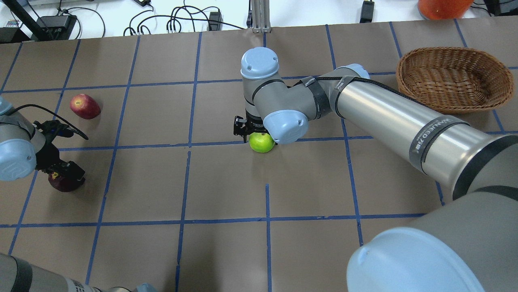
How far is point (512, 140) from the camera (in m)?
0.280
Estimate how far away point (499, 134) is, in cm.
85.2
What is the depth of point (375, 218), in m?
0.772
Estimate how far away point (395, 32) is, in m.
1.037
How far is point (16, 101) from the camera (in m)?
1.000
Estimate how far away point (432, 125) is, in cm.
34.5
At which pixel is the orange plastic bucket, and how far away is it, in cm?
(430, 9), 111.8 cm
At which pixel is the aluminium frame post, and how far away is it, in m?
(260, 9), 0.974 m
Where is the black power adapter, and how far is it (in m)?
(213, 25), 1.167 m
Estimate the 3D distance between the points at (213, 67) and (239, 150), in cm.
34.4
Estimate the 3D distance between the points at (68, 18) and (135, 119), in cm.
72.2
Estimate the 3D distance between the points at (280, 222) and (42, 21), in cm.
131.6
